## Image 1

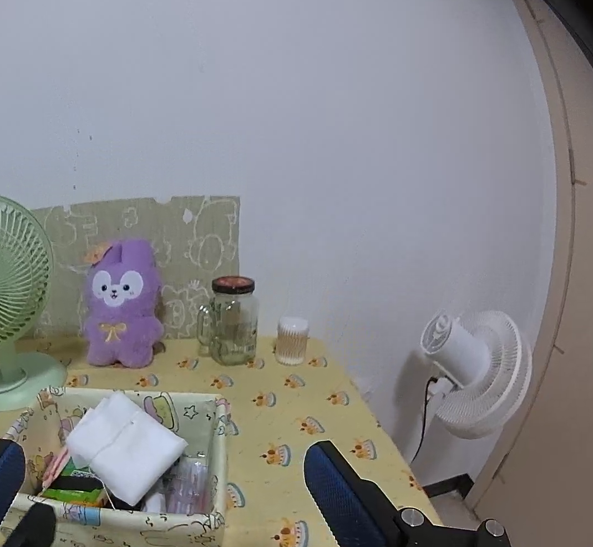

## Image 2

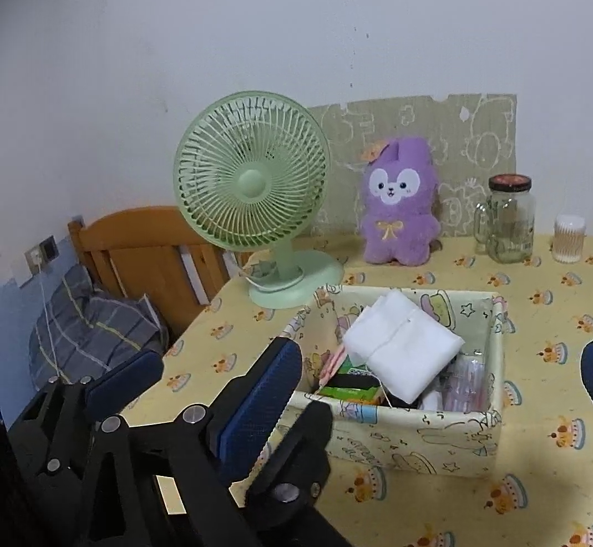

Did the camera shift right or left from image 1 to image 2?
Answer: left
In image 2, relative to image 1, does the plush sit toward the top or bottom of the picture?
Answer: top
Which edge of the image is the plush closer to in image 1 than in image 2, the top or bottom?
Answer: bottom
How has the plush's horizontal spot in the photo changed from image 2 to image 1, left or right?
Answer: left
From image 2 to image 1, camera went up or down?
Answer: up
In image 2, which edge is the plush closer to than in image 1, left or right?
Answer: right
